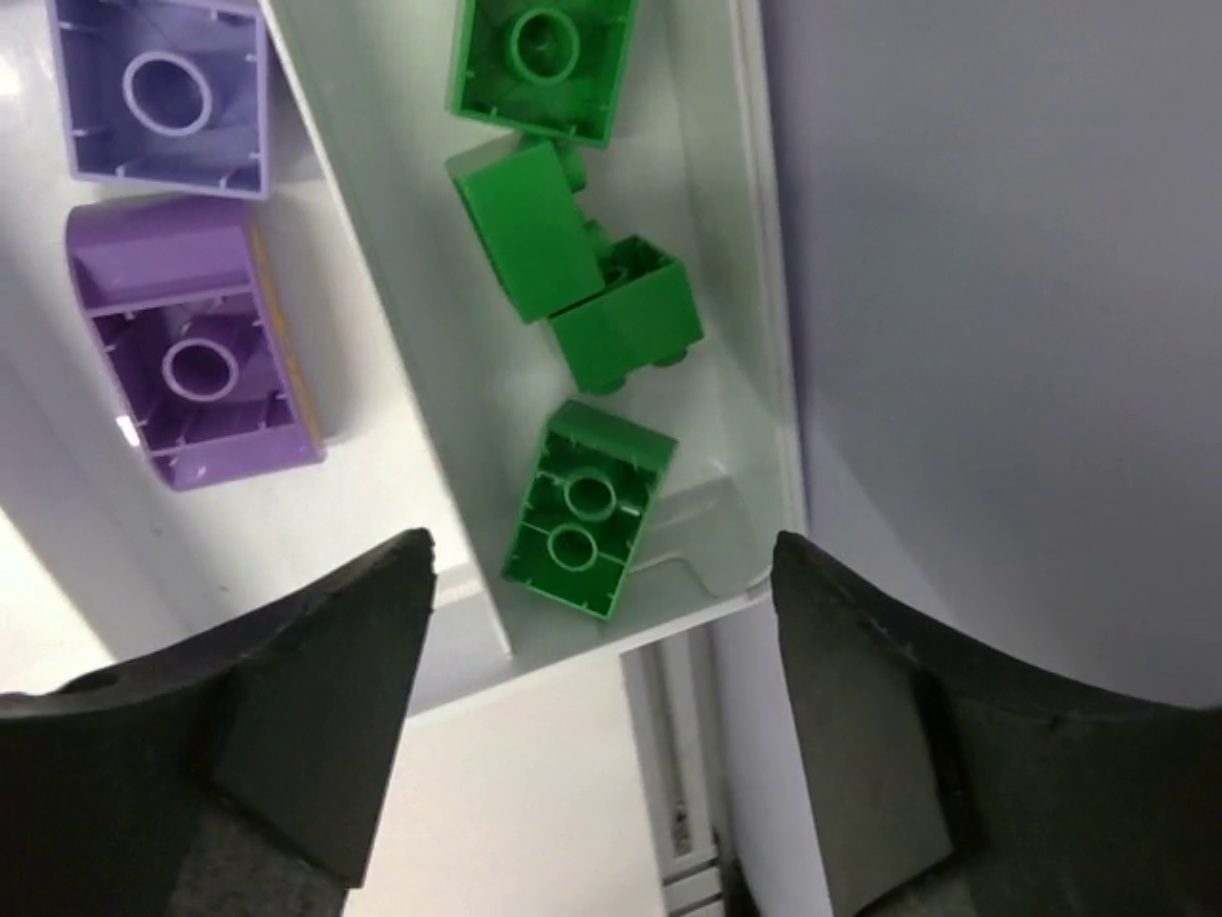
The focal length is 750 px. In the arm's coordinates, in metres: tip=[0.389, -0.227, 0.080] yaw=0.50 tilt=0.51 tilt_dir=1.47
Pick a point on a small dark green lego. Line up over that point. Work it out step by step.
Small dark green lego: at (600, 467)
Going straight down, the gripper lands at: (556, 462)
Error right in the image ~ 0.010 m
Error up in the image ~ -0.001 m
Image right, in the arm's axes = (cos(yaw), sin(yaw)) = (cos(0.50), sin(0.50)) = (0.878, 0.479)
Image up, in the arm's axes = (-sin(yaw), cos(yaw)) = (-0.479, 0.878)
Move = error right * image right + error up * image up = 0.010 * (0.878, 0.479) + (-0.001) * (-0.479, 0.878) = (0.009, 0.004) m
New position = tip + move = (0.389, -0.227) + (0.009, 0.004) = (0.398, -0.223) m
Distance to move = sqrt(0.009**2 + 0.004**2) = 0.010 m
Lined up already (within 0.02 m)? 0.010 < 0.02, so yes
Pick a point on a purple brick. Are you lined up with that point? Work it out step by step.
Purple brick: at (176, 295)
Going straight down, the gripper lands at: (556, 462)
Error right in the image ~ -0.072 m
Error up in the image ~ 0.047 m
Image right, in the arm's axes = (cos(yaw), sin(yaw)) = (cos(0.50), sin(0.50)) = (0.878, 0.479)
Image up, in the arm's axes = (-sin(yaw), cos(yaw)) = (-0.479, 0.878)
Move = error right * image right + error up * image up = -0.072 * (0.878, 0.479) + 0.047 * (-0.479, 0.878) = (-0.086, 0.007) m
New position = tip + move = (0.389, -0.227) + (-0.086, 0.007) = (0.303, -0.220) m
Distance to move = sqrt((-0.086)**2 + 0.007**2) = 0.086 m
Lined up (within 0.02 m)? 0.086 >= 0.02, so no
